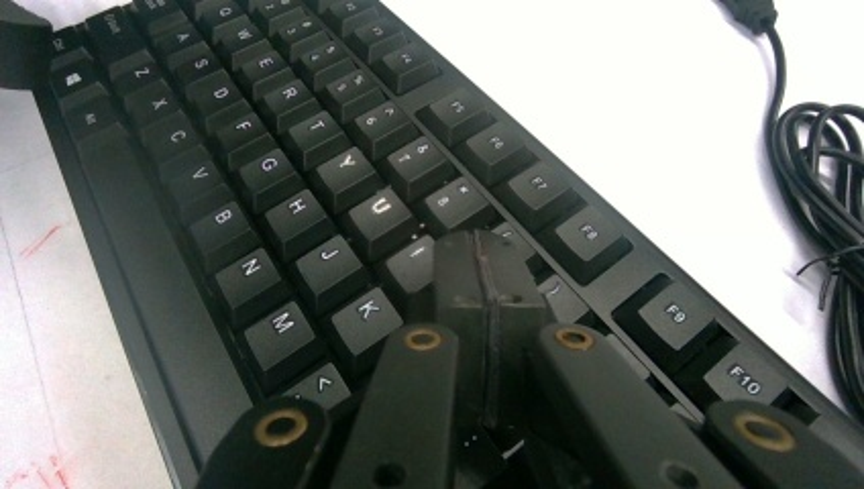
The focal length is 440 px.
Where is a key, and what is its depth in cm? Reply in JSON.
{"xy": [331, 276], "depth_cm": 11.3}
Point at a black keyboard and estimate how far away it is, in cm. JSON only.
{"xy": [280, 143], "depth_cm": 14.1}
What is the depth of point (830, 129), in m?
0.154
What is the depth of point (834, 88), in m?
0.172
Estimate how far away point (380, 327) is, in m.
0.106
